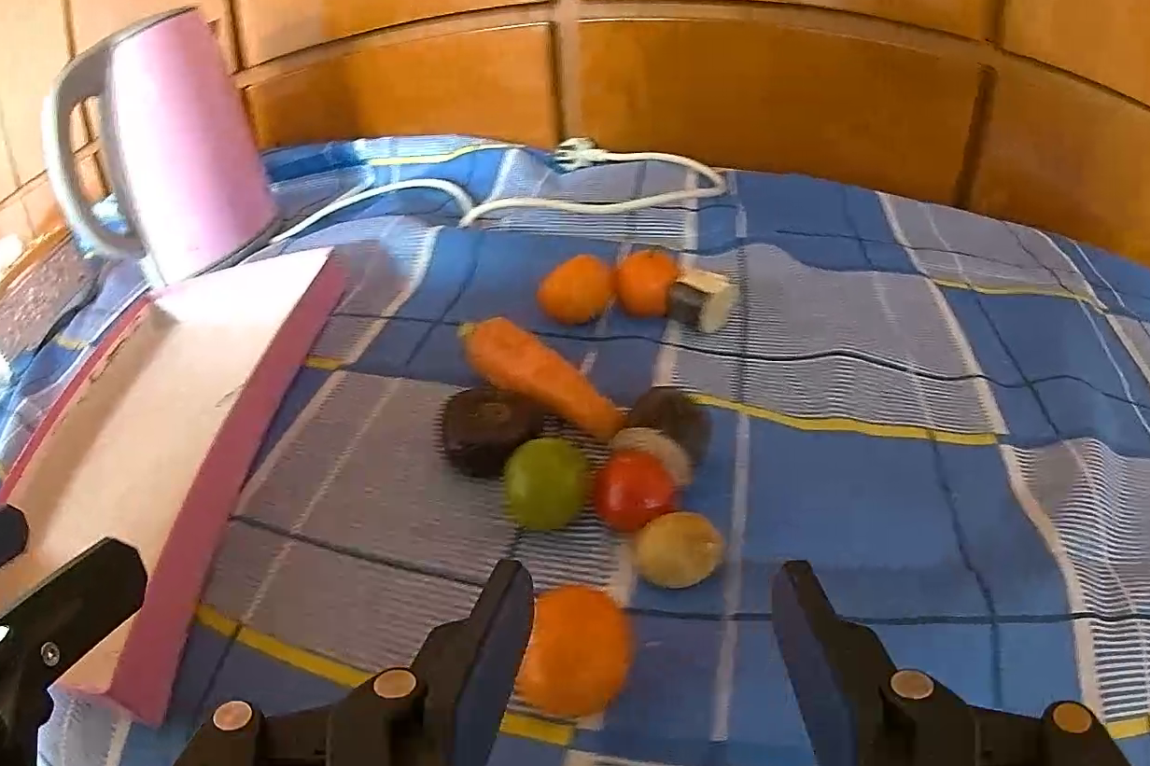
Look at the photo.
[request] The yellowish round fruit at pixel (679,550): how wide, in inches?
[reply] Roughly 1.2 in.
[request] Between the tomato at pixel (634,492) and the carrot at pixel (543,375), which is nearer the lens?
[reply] The tomato.
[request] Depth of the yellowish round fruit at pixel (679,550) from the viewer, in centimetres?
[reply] Roughly 18.0 cm.
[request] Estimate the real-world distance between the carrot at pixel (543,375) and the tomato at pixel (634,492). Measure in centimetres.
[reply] Roughly 7.6 cm.
